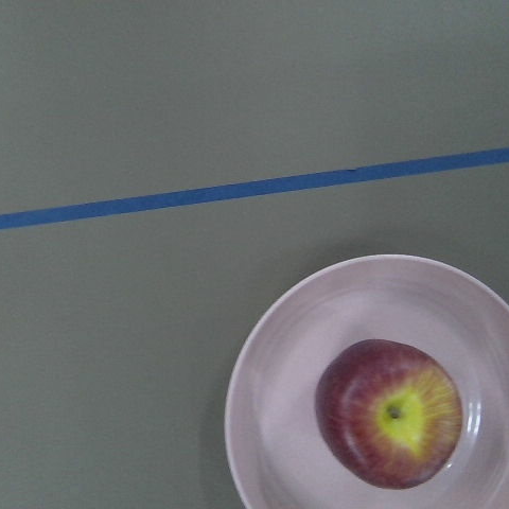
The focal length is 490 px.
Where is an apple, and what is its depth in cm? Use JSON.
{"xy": [387, 400], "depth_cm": 25.9}
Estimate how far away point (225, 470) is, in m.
0.32
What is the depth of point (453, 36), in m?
0.34
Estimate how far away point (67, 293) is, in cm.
33.1
